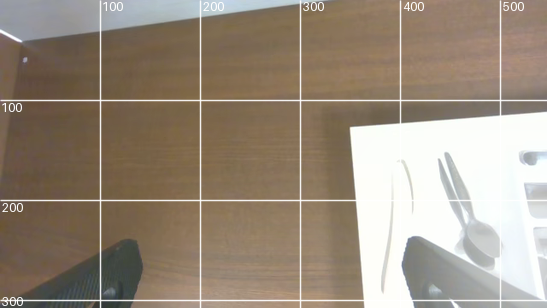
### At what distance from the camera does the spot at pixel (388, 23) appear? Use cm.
Around 40.7 centimetres.

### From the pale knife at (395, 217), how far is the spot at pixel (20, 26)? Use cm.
Around 70.9 centimetres.

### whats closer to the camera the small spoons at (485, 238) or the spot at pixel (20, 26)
The small spoons at (485, 238).

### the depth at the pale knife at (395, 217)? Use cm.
Around 36.2 centimetres.

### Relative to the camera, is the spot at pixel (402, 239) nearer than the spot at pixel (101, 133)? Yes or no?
Yes.

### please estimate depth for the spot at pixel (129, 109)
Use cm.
Around 46.9 centimetres.

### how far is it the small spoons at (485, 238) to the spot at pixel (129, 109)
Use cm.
Around 54.8 centimetres.

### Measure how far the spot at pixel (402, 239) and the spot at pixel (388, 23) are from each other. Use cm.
Around 30.7 centimetres.

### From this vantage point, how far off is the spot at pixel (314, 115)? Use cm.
Around 40.7 centimetres.

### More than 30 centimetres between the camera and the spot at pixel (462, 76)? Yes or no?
Yes.

